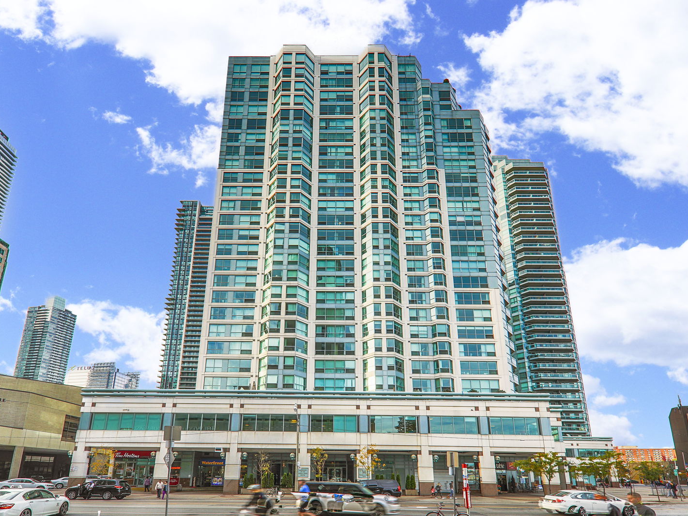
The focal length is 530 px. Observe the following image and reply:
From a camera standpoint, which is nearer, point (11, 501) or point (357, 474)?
point (11, 501)

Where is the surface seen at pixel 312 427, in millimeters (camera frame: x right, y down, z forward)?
(-3879, 20763, 64717)

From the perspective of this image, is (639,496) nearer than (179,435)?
No

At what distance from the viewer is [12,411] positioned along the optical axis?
225 ft

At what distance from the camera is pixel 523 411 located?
2599 inches

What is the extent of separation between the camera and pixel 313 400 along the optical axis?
2585 inches

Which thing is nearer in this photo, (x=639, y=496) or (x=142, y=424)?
(x=639, y=496)

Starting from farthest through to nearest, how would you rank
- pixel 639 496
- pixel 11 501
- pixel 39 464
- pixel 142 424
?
1. pixel 39 464
2. pixel 142 424
3. pixel 639 496
4. pixel 11 501

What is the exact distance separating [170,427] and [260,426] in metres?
43.0

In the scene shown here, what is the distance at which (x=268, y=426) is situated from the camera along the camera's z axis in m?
64.4

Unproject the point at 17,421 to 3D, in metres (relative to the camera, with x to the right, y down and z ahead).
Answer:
(-43.17, 21.62, 68.67)

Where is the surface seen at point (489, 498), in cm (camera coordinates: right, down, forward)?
(1480, 2463, 5446)

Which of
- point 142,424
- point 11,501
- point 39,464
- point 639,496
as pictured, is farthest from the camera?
point 39,464

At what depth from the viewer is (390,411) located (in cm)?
6543

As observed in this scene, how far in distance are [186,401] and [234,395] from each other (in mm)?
5746

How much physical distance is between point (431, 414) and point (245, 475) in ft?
82.5

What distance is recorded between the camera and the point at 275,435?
210 ft

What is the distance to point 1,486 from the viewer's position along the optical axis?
39.4 metres

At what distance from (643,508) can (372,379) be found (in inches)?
2107

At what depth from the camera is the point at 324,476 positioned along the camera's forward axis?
2756 inches

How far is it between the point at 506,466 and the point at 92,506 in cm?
5742

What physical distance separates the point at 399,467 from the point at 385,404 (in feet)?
36.3

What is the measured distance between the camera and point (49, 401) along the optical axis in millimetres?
74882
